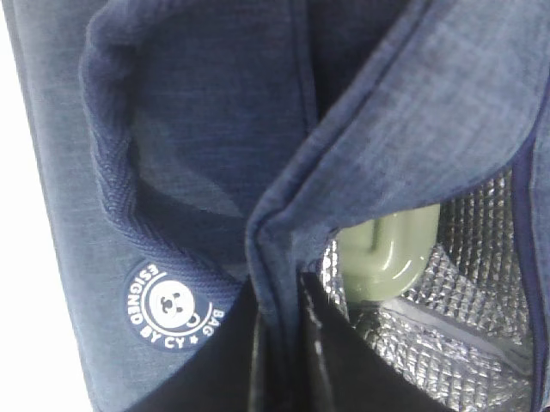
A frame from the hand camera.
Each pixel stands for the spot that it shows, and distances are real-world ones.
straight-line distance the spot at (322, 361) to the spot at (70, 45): 0.119 meters
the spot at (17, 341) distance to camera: 0.231 meters
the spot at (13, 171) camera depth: 0.216 meters
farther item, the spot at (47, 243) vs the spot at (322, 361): The spot at (47, 243)
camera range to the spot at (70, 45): 0.133 meters
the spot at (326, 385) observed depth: 0.067 meters
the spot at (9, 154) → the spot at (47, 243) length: 0.050 meters
